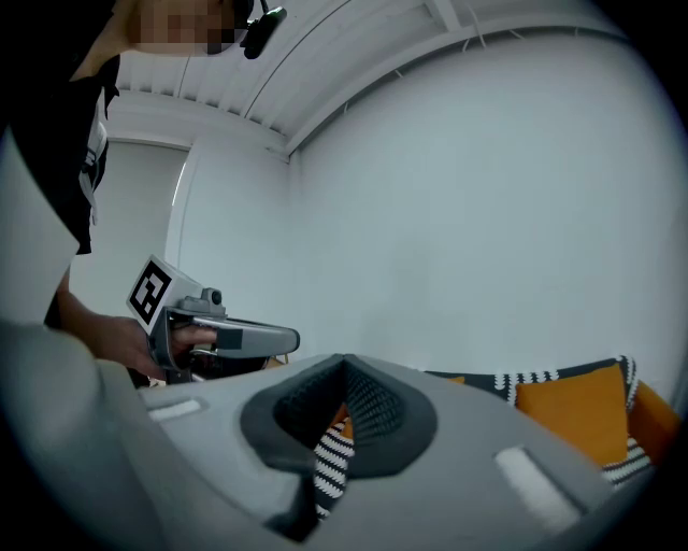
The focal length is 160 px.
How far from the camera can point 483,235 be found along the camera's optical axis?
24.30 inches

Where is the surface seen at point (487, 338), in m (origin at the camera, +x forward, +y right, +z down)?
(0.581, 0.666, 0.295)

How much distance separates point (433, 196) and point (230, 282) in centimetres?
147.0

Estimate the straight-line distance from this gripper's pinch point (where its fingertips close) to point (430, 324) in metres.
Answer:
0.832

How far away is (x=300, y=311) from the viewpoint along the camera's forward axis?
147.3 centimetres

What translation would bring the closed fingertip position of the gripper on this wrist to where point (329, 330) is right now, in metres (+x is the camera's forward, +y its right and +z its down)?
(1.130, -0.110, 0.388)

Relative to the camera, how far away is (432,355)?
74.6 centimetres

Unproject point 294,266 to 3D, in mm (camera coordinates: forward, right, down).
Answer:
(1526, -486, -83)

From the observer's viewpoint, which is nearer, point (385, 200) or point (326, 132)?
point (385, 200)

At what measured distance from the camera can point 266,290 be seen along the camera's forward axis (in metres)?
1.285

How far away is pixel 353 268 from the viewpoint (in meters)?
1.116

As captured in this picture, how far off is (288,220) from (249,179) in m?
0.550

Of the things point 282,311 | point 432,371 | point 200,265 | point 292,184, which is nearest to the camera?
point 432,371

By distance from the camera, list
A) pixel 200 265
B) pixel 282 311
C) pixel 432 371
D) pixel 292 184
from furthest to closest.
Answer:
pixel 292 184 > pixel 282 311 > pixel 200 265 > pixel 432 371

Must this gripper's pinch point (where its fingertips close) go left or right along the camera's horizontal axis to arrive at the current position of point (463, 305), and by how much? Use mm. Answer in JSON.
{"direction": "right", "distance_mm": 581}

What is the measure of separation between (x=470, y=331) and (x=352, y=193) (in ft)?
3.798

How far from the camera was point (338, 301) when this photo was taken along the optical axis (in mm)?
1191

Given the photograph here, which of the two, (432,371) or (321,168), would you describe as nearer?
(432,371)

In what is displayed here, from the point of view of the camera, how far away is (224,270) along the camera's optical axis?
105.8cm

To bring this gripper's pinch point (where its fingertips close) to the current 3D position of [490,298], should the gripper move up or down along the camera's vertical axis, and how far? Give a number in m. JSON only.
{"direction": "down", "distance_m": 0.055}

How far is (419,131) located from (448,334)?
1228mm

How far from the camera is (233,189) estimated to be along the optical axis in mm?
1157

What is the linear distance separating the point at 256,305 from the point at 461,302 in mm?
1382

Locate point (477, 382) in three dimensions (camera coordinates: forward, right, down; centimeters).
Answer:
(54.7, 62.5, 50.4)

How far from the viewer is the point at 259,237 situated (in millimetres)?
1303

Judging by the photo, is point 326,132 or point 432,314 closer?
point 432,314

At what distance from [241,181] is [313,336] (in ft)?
5.074
